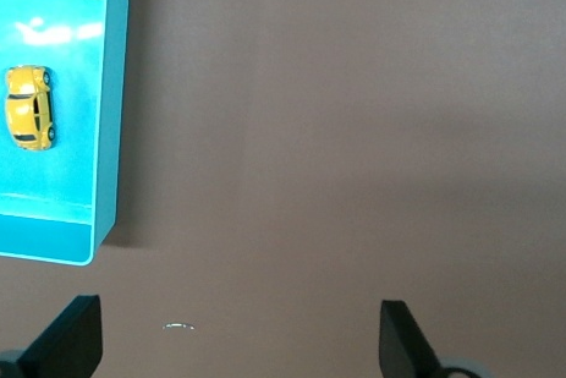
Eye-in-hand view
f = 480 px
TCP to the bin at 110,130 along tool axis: 39.9 cm
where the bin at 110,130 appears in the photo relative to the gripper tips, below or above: above
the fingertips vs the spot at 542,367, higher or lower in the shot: higher
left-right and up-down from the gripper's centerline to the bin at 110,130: 18.0 cm to the left / 4.7 cm up
